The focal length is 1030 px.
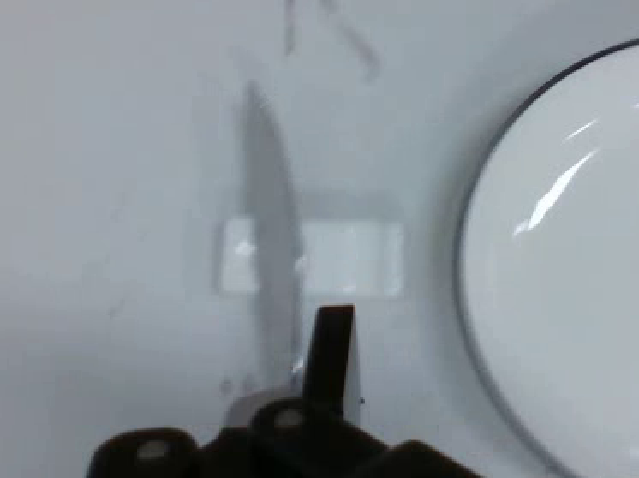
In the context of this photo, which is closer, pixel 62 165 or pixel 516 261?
pixel 516 261

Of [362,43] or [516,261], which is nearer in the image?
[516,261]

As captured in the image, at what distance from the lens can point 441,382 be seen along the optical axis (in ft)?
1.324

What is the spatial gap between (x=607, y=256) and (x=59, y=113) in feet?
0.782

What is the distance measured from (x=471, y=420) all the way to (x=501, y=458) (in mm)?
18

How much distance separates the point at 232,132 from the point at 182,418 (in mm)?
119

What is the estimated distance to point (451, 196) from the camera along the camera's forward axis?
0.416 meters

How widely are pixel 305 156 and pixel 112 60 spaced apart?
0.315 feet

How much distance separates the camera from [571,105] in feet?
1.291

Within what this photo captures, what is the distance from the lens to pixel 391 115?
16.82 inches

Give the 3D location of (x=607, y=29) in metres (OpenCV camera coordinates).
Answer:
(0.118, -0.086, 0.416)

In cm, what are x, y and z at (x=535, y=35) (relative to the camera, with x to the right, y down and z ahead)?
(8.9, -8.5, 42.1)

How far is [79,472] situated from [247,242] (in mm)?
112

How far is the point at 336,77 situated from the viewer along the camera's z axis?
17.11 inches

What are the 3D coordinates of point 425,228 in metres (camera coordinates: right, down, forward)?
(0.043, -0.004, 0.416)

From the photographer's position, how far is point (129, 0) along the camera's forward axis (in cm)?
45.8

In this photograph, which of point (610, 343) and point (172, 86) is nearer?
point (610, 343)

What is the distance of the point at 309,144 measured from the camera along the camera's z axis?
1.417 feet

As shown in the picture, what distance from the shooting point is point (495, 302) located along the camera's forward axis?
1.290ft

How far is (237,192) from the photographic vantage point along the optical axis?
1.425 ft

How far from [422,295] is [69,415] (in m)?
0.150
